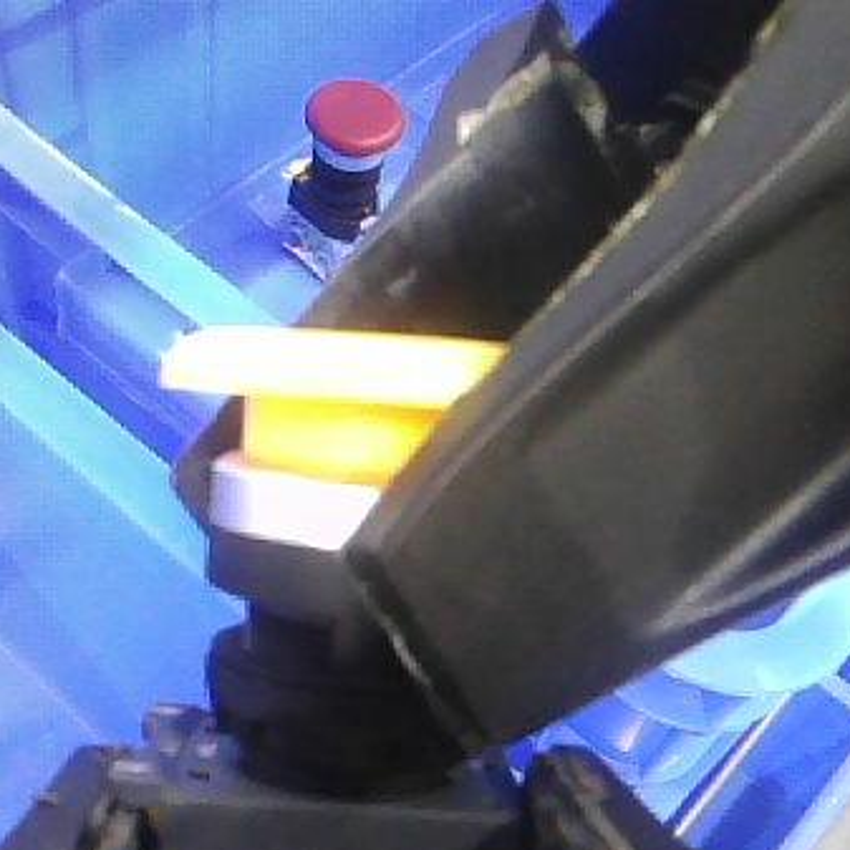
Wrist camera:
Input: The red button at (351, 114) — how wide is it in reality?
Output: From the image, the width of the red button at (351, 114) is estimated at 4 centimeters.
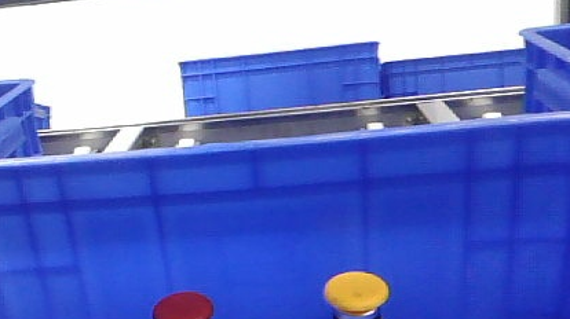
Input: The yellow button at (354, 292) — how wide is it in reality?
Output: From the image, the width of the yellow button at (354, 292) is estimated at 4 centimeters.
